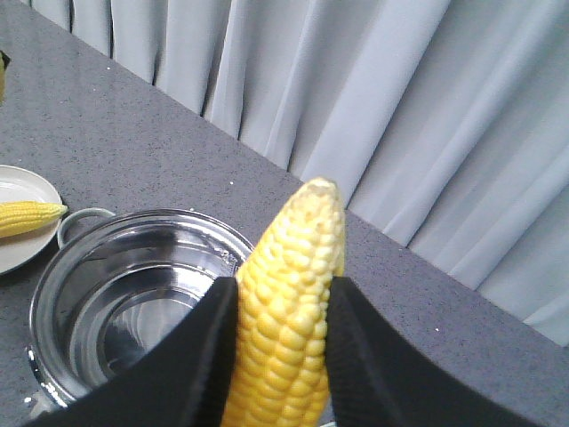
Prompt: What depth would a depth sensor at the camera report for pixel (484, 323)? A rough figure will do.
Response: 681 mm

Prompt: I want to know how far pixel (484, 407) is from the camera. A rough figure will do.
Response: 64 mm

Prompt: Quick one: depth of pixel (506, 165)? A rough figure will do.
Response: 608 mm

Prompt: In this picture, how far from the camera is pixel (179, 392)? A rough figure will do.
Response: 66 mm

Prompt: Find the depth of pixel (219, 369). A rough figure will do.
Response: 90 mm

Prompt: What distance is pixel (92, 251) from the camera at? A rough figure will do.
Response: 478 mm

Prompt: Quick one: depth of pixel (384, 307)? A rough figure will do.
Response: 661 mm

